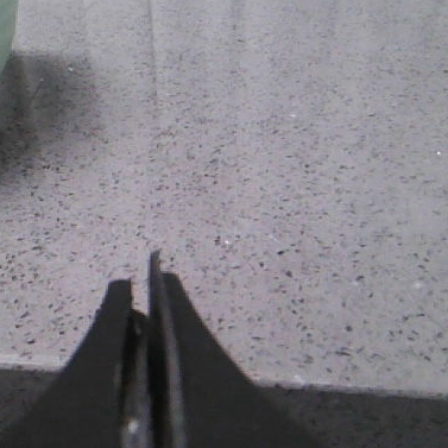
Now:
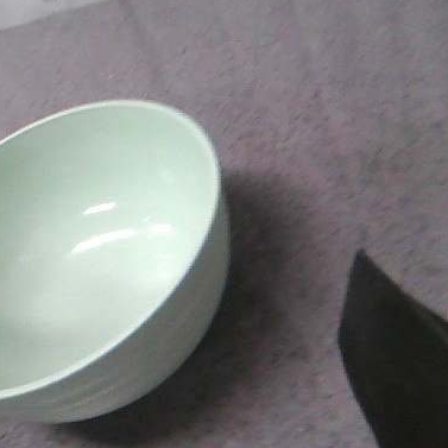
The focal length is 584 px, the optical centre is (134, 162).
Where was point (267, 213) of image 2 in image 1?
[65, 79]
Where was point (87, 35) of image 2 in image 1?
out of view
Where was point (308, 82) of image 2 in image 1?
[138, 10]
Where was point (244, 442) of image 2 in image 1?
out of view
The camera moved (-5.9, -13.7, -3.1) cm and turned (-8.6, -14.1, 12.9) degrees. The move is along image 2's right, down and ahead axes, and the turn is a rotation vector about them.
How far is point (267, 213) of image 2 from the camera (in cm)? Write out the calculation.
In image 1: (65, 79)
Lens distortion: small
Corrected for the turn = (65, 79) rotated by (8.6, 14.1, -12.9) degrees = (181, -11)
Disparity in y = -11 − 213 = -224 px
Pixels from centre = -11 − 162 = -173 px
Depth = (focal length × move down − pixels from centre × move ahead) ÷ disparity = (584 × (-13.7) − (-173) × (-3.1)) ÷ (-224) = (-8000.8 − 536.3) ÷ (-224) = -8537.1 ÷ (-224) = 38.1 cm
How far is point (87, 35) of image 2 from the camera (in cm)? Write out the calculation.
In image 1: out of view, so can't triangulate
Estimated depth ≈ 70.4 cm
